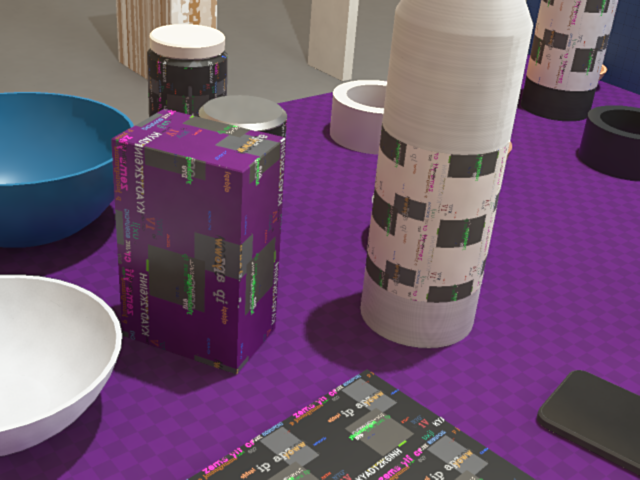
- How far does the box seen at (198,236) lie from the point of view of this shot?
- 53.3 centimetres
- Please verify whether the lens is less than 80 centimetres from the spot at (444,275).
- yes
- which of the spot at (585,102) and the spot at (43,151) does the camera see from farther away
- the spot at (585,102)
- Which of these is closer to the viewer: the spot at (7,82) or the spot at (265,204)?
- the spot at (265,204)
- Find the distance between the spot at (580,53) and the camera.
- 100.3 centimetres
